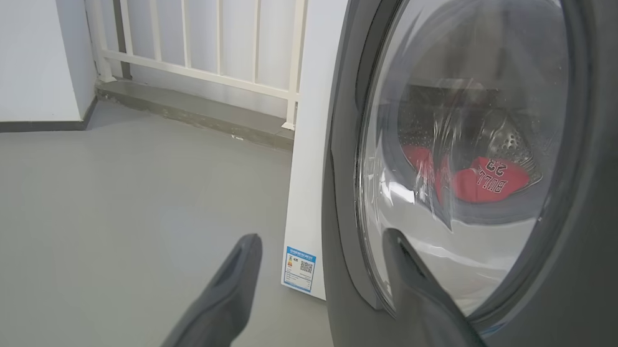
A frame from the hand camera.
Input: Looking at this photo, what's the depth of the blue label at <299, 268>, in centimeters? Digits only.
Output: 61.0
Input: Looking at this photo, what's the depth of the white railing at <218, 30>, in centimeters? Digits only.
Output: 120.2
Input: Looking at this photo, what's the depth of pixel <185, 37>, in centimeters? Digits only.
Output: 125.6
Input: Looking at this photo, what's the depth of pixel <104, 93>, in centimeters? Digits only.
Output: 146.3
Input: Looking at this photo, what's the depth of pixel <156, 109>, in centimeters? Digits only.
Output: 141.4
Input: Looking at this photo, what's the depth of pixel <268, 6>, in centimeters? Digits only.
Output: 110.4
